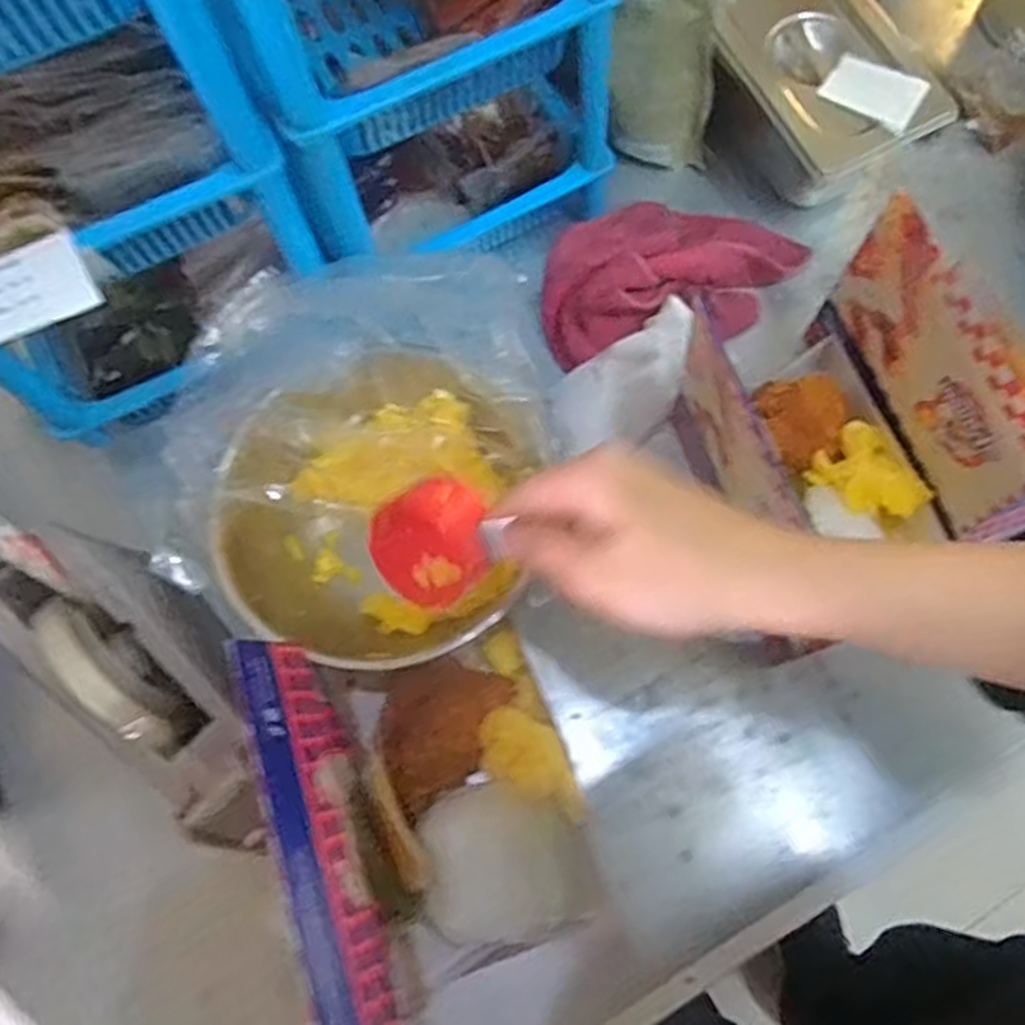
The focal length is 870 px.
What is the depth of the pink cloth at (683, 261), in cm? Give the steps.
Endpoints: (539, 302), (810, 251)
Real span ≈ 19.4 cm
Apparent span = √((810 - 539)² + (302 - 251)²) = 276 px
Distance from the camera = focal length · real span / apparent span = 870 · 19.4 / 276 = 61.2 cm
